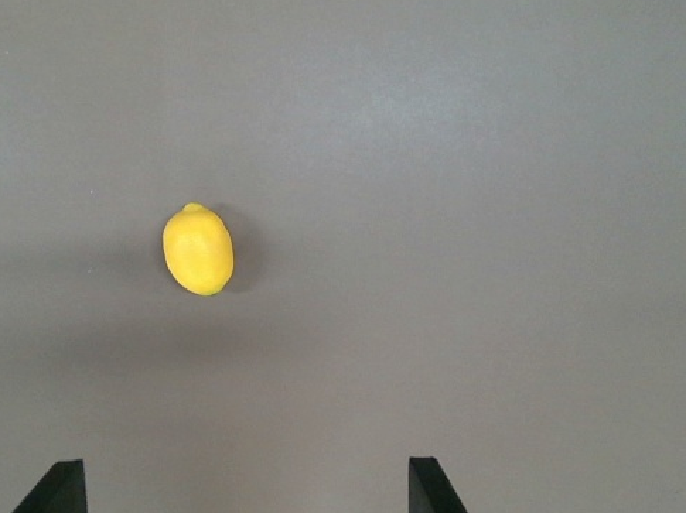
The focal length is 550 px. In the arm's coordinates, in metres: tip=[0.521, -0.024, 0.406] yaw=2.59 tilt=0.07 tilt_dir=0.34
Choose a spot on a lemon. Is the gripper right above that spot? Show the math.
Lemon: at (197, 238)
Where the gripper would land: (287, 258)
Gap right in the picture: about -0.082 m
Gap up in the picture: about 0.028 m
Picture right, in the arm's axes = (cos(yaw), sin(yaw)) = (cos(2.59), sin(2.59)) = (-0.852, 0.524)
Picture up, in the arm's axes = (-sin(yaw), cos(yaw)) = (-0.524, -0.852)
Move = gap right * picture right + gap up * picture up = -0.082 * (-0.852, 0.524) + 0.028 * (-0.524, -0.852) = (0.055, -0.067) m
Target = tip + move = (0.521, -0.024) + (0.055, -0.067) = (0.576, -0.091) m
Length of the move = sqrt(0.055^2 + (-0.067)^2) = 0.087 m
Lined up (within 0.02 m)? 0.087 >= 0.02, so no
